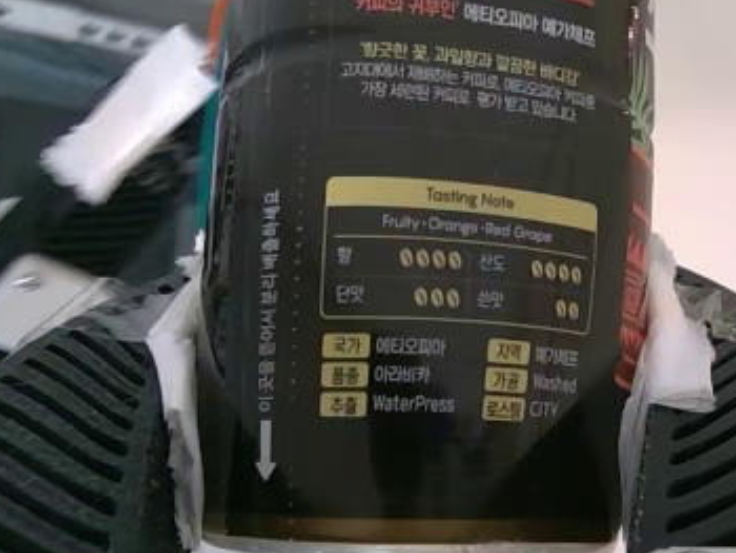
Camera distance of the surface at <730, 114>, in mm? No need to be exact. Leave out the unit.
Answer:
308
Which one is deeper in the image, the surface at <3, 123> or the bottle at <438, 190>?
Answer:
surface at <3, 123>
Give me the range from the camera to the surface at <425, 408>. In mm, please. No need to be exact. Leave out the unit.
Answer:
90
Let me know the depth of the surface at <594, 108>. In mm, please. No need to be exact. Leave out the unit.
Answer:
98
